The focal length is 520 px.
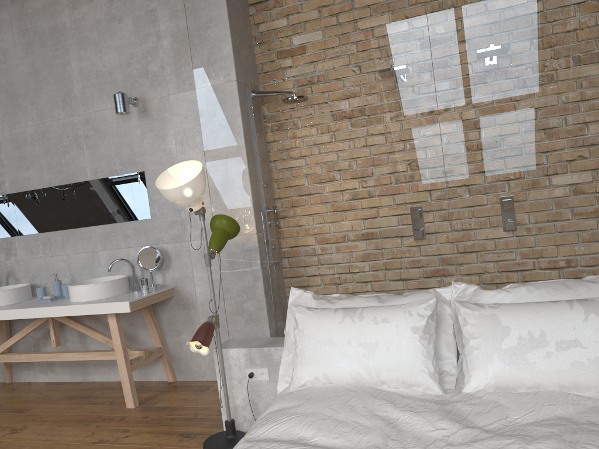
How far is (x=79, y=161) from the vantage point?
4295mm

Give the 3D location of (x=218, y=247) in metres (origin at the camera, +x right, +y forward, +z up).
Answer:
(-0.45, 2.90, -0.13)

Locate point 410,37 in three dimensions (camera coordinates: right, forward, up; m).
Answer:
(0.59, 2.75, 0.99)

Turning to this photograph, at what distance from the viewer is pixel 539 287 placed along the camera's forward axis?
7.76ft

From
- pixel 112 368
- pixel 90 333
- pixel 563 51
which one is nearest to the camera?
pixel 563 51

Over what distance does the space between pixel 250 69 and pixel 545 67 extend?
1593mm

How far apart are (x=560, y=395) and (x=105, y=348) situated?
3.56 meters

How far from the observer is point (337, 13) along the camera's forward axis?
2869 millimetres

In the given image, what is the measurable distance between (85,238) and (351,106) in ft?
8.70

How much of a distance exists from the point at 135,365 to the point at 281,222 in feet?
5.47

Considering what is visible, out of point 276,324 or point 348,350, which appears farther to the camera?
point 276,324

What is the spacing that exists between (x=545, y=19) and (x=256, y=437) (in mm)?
2358

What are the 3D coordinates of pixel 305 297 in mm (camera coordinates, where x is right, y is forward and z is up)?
(33, 2804, -394)

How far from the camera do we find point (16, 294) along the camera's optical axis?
423 centimetres

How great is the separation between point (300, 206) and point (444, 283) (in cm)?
91

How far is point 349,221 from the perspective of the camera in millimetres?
2937

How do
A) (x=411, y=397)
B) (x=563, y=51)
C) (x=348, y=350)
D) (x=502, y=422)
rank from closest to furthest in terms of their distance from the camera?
(x=502, y=422), (x=411, y=397), (x=348, y=350), (x=563, y=51)

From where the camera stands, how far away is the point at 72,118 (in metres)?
4.28

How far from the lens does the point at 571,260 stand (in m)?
2.58

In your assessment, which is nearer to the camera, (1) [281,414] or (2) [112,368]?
(1) [281,414]

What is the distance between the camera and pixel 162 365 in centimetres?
414

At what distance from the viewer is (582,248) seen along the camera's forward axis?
8.41 ft

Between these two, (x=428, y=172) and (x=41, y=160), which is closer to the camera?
(x=428, y=172)
